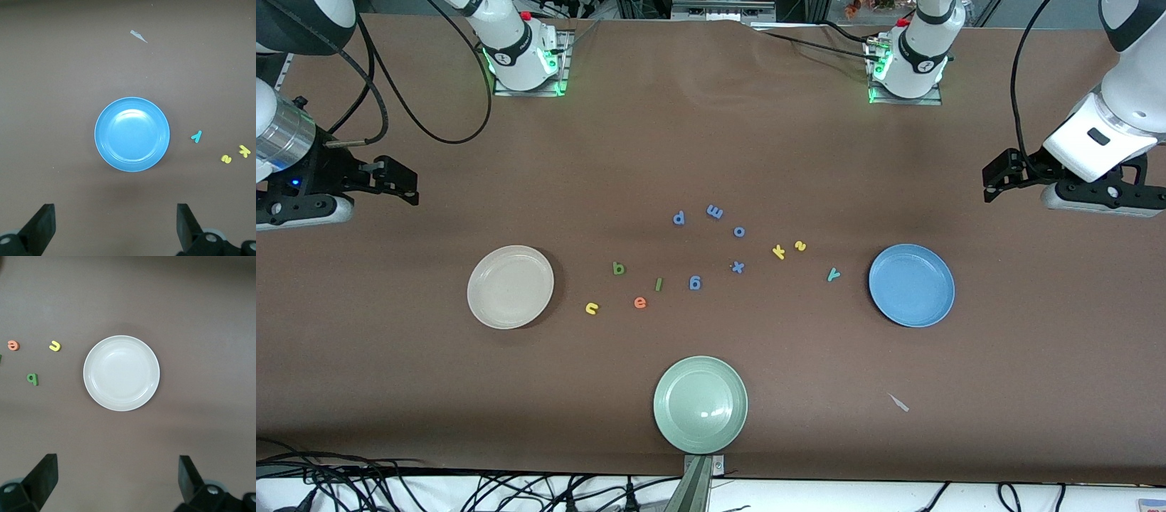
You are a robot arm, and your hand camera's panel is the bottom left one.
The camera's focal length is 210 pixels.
Let me know whether the beige plate located at (x=122, y=373) exceeds 20 inches in width. Answer: No
The beige plate located at (x=122, y=373) — depth? Tell me briefly. Answer: 21.9 inches from the camera.
